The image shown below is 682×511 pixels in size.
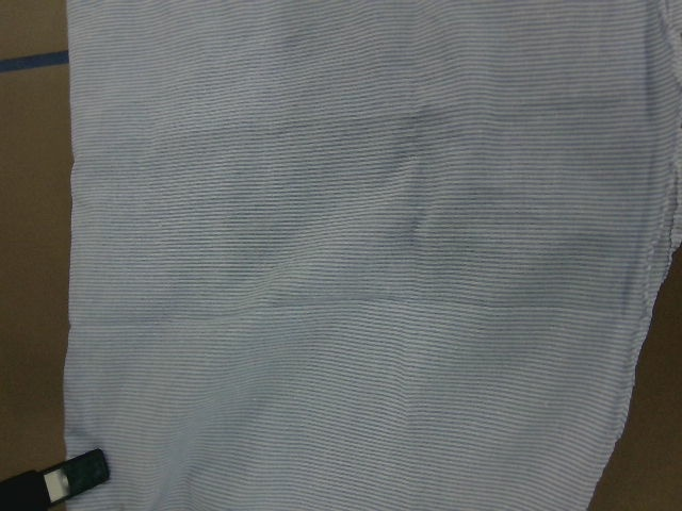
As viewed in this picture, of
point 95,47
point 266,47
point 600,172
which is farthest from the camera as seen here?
point 95,47

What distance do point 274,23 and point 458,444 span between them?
27.5 cm

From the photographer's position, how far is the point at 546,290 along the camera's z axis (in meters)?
0.260

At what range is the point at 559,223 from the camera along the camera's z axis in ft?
0.841

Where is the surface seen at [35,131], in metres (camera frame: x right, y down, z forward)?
(-0.231, -0.092, 0.370)

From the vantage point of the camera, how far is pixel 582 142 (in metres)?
0.257

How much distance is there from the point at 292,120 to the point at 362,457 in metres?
0.207

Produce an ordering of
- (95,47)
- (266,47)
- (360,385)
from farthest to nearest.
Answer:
(95,47) → (266,47) → (360,385)

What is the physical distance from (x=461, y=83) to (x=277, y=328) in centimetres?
17.9

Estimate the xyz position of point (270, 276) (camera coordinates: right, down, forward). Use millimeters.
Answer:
(-45, 14, 306)

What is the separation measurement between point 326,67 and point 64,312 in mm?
259

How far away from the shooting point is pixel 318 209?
29.8 cm

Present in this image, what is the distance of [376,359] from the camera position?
0.941 feet

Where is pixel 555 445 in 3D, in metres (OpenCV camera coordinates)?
(0.112, 0.101, 0.258)

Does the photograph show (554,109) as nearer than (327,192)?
Yes

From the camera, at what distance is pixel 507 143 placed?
0.266 metres

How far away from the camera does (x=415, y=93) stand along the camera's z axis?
28.1 cm

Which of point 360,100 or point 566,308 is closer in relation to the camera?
point 566,308

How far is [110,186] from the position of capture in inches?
13.69

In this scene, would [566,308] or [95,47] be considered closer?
[566,308]

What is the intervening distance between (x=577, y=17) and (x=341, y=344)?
0.219m

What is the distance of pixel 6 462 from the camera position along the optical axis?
38.1cm

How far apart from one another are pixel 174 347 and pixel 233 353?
43 mm
